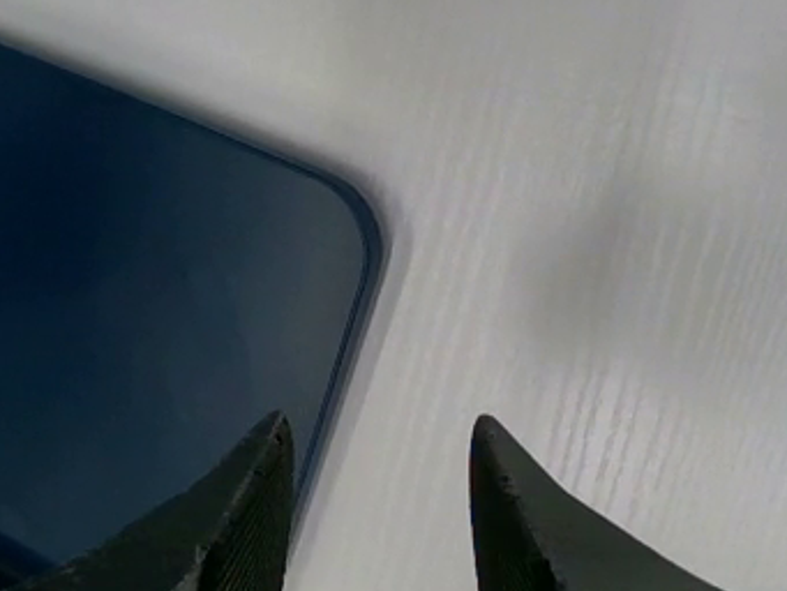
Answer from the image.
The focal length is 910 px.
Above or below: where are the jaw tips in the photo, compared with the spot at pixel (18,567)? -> Above
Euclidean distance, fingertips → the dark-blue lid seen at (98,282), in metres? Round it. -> About 0.17 m
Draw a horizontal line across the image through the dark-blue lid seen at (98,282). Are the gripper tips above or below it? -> Below
